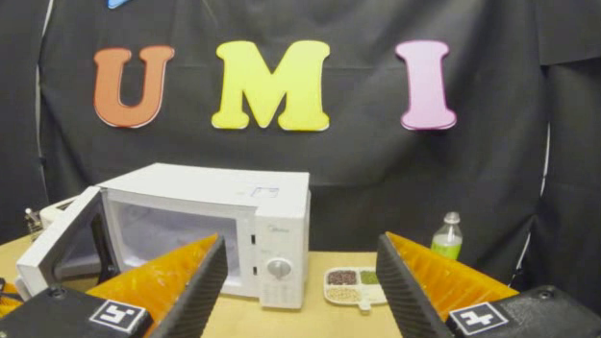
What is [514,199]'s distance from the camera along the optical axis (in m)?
0.833

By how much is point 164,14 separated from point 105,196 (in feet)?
2.246

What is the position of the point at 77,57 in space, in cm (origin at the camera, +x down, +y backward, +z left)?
(-39.3, -77.7, 76.9)

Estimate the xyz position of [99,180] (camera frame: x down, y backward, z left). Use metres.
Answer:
(0.072, -0.871, 0.666)

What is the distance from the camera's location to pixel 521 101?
76.6 centimetres

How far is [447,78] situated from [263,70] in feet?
1.793

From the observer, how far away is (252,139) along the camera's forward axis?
0.886 metres

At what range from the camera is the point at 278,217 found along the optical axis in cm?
49.2

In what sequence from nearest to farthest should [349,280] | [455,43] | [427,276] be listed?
[427,276]
[349,280]
[455,43]

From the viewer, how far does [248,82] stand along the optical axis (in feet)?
2.807

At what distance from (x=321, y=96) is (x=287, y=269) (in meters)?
0.556

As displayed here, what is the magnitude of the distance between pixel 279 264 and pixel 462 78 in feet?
2.482

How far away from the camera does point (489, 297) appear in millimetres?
85

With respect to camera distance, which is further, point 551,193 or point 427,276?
point 551,193

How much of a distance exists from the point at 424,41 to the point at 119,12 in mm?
1002

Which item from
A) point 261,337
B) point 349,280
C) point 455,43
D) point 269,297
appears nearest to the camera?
point 261,337

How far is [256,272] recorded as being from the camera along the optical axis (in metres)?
0.569

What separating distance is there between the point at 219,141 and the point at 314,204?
351 millimetres

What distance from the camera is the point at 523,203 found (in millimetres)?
829

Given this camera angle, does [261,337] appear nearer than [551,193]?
Yes

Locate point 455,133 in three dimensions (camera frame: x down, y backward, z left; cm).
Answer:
(-10.2, -82.7, -46.0)

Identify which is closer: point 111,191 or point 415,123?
point 111,191

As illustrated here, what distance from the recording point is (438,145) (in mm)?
840
